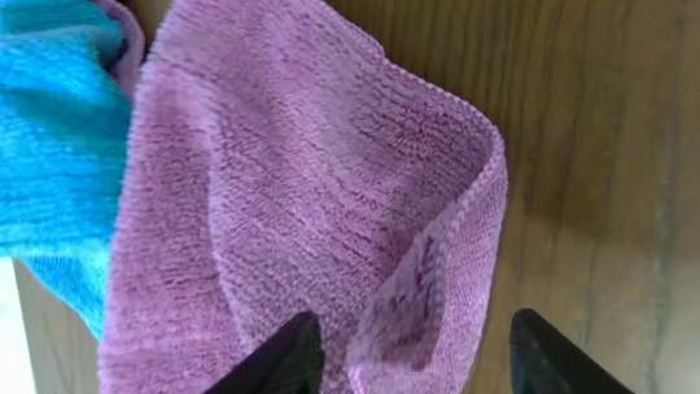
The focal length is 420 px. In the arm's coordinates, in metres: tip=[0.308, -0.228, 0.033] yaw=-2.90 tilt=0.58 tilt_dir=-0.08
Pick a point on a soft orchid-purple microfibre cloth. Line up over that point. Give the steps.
Soft orchid-purple microfibre cloth: pixel (315, 195)
Where the gripper would land: (410, 343)
Offset right in the picture: about -0.062 m
Offset up in the picture: about 0.017 m
Picture right, in the arm's axes = (cos(yaw), sin(yaw)) = (cos(-2.90), sin(-2.90)) = (-0.971, -0.239)
Picture up, in the arm's axes = (-sin(yaw), cos(yaw)) = (0.239, -0.971)
Move = offset right * picture right + offset up * picture up = -0.062 * (-0.971, -0.239) + 0.017 * (0.239, -0.971) = (0.064, -0.002) m
Target = tip + move = (0.308, -0.228) + (0.064, -0.002) = (0.372, -0.230) m
Length of the move = sqrt(0.064^2 + (-0.002)^2) = 0.064 m
Already lined up (within 0.02 m)? 0.064 >= 0.02, so no
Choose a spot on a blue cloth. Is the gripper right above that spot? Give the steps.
Blue cloth: pixel (65, 104)
Where the gripper would land: (410, 343)
Offset right in the picture: about -0.160 m
Offset up in the picture: about 0.048 m
Picture right, in the arm's axes = (cos(yaw), sin(yaw)) = (cos(-2.90), sin(-2.90)) = (-0.971, -0.239)
Picture up, in the arm's axes = (-sin(yaw), cos(yaw)) = (0.239, -0.971)
Move = offset right * picture right + offset up * picture up = -0.160 * (-0.971, -0.239) + 0.048 * (0.239, -0.971) = (0.167, -0.008) m
Target = tip + move = (0.308, -0.228) + (0.167, -0.008) = (0.475, -0.236) m
Length of the move = sqrt(0.167^2 + (-0.008)^2) = 0.167 m
Lined up (within 0.02 m)? 0.167 >= 0.02, so no
